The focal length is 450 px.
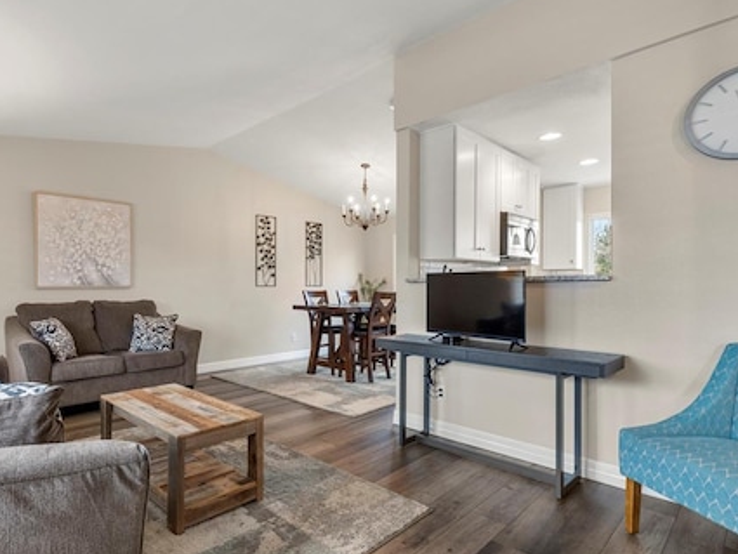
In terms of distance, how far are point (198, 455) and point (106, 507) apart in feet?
5.63

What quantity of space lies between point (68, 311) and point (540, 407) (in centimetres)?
401

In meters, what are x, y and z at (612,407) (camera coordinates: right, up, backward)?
(1.26, -0.70, -2.64)

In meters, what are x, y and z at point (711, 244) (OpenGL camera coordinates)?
(1.55, 0.15, -2.40)

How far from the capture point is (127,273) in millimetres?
4573

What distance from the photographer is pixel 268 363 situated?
586 cm

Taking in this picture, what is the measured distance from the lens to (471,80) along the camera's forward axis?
310cm

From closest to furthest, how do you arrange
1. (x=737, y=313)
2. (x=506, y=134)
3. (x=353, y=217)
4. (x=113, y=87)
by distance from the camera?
(x=737, y=313) → (x=113, y=87) → (x=506, y=134) → (x=353, y=217)

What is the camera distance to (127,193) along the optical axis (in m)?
4.59

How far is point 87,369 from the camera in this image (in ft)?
11.1

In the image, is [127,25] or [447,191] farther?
[447,191]

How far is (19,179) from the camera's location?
3839 mm

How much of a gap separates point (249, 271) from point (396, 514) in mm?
4251

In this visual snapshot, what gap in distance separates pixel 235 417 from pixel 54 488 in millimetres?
1221

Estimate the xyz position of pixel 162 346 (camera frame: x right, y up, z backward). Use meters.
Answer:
(-1.99, -0.67, -4.02)

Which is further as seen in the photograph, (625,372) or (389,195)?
(389,195)

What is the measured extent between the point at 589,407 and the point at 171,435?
7.34ft

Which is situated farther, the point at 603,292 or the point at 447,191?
the point at 447,191

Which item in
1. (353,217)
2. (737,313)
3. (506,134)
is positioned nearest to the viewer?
(737,313)

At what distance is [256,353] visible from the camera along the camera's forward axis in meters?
5.83

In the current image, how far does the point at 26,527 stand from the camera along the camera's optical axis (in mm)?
863

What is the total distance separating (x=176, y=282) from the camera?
501 cm

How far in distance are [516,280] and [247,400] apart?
259 centimetres
